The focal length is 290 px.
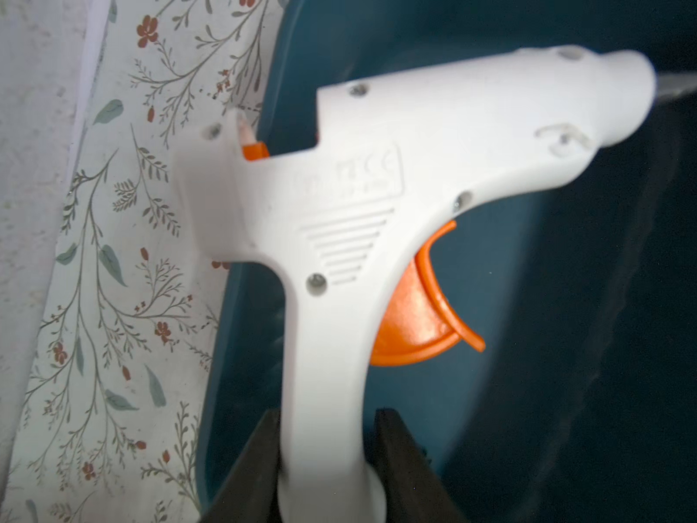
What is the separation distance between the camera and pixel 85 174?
0.659ft

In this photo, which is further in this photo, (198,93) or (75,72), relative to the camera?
(75,72)

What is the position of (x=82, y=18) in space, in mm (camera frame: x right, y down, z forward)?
(-180, -154, 190)

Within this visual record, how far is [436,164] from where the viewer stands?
7.2 centimetres

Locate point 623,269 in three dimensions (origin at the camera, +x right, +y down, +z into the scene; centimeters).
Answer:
(11.0, 0.3, 12.1)

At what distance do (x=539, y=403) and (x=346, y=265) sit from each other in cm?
12.1

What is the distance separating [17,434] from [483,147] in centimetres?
40.4

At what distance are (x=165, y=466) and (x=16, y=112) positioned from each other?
0.833ft

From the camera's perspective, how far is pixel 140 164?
188mm

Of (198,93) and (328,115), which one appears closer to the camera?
(328,115)

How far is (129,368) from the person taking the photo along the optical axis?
20.6 centimetres

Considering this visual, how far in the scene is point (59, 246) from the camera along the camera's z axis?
0.22 metres

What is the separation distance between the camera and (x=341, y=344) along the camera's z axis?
7.2cm

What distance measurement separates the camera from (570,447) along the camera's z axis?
0.432 feet

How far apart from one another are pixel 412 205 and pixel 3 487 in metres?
0.45

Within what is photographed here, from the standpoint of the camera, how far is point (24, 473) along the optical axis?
0.813 feet

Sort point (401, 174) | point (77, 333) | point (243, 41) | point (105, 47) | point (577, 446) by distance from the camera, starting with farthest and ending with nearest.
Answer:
point (77, 333), point (105, 47), point (243, 41), point (577, 446), point (401, 174)

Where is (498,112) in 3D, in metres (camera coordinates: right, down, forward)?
(0.037, -0.034, 0.073)

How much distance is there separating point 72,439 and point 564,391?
0.34m

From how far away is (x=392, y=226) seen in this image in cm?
7.2

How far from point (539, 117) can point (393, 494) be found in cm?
9.1

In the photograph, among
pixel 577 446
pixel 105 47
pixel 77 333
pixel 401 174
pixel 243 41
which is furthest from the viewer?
pixel 77 333

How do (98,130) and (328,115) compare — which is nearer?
(328,115)
